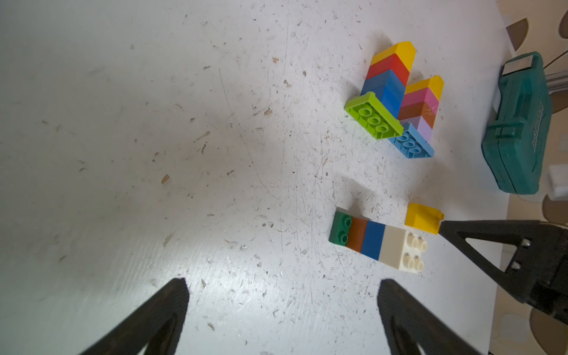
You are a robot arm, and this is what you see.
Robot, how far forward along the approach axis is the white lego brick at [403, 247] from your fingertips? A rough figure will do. 6 centimeters
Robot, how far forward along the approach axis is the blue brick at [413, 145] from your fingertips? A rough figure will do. 17 centimeters
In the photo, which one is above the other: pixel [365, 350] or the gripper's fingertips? the gripper's fingertips
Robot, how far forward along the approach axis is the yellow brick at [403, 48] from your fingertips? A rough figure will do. 19 centimeters
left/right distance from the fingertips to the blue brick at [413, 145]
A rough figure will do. 16 centimeters to the right
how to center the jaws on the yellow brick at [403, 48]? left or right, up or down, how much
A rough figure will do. 13 centimeters to the right, then 11 centimeters up
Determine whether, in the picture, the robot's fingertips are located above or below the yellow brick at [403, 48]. below
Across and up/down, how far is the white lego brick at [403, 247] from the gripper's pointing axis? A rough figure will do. 10 centimeters to the right, then 3 centimeters down
